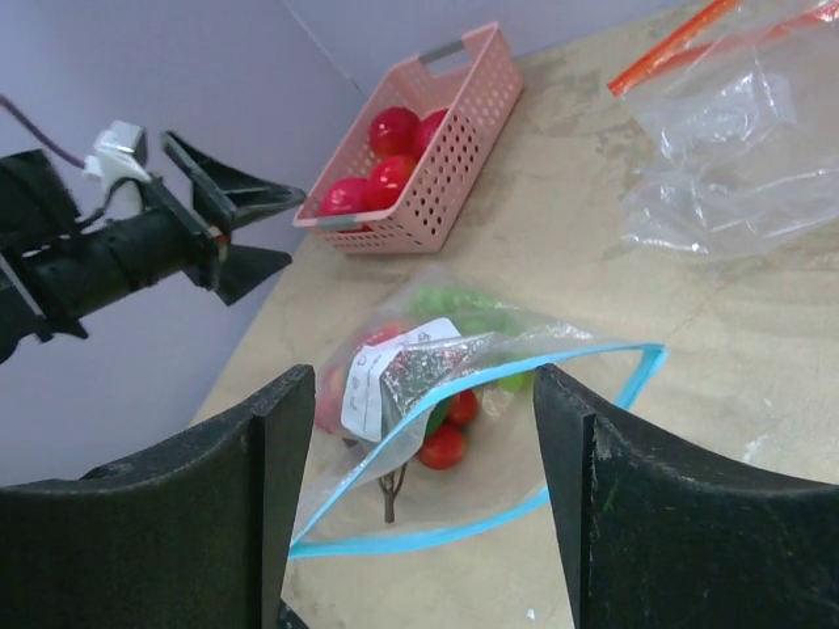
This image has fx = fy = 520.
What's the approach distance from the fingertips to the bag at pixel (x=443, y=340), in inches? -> 5.1 inches ahead.
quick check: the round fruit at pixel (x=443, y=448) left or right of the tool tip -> For the round fruit at pixel (x=443, y=448), it's right.
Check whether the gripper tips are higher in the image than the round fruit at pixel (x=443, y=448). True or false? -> True.
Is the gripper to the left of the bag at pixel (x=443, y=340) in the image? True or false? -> true
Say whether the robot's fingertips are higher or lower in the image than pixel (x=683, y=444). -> The robot's fingertips are higher in the image.
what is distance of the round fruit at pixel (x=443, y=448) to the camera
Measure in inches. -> Approximately 15.0 inches.
